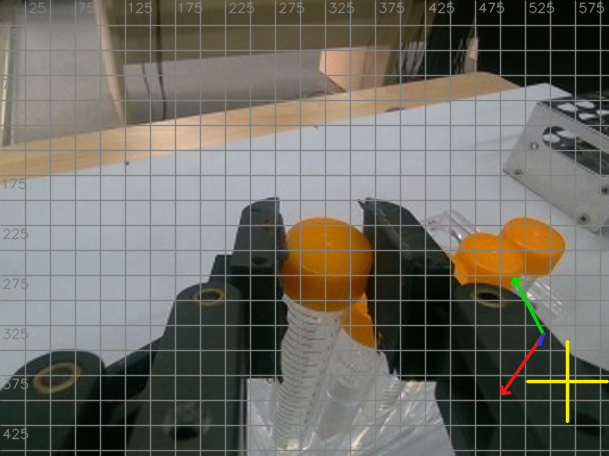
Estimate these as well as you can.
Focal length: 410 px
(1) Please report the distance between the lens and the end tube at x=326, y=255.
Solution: 10.0cm
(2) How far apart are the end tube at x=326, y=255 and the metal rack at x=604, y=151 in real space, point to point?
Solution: 33.8cm
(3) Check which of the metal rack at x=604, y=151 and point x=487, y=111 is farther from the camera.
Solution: point x=487, y=111
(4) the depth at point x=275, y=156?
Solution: 39.6cm
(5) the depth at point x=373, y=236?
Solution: 10.1cm
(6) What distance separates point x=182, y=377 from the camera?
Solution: 5.4cm
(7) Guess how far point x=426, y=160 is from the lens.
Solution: 42.0cm
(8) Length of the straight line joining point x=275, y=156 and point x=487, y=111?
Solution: 29.6cm
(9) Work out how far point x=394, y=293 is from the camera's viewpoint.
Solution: 8.5cm
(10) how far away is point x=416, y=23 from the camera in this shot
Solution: 174.7cm
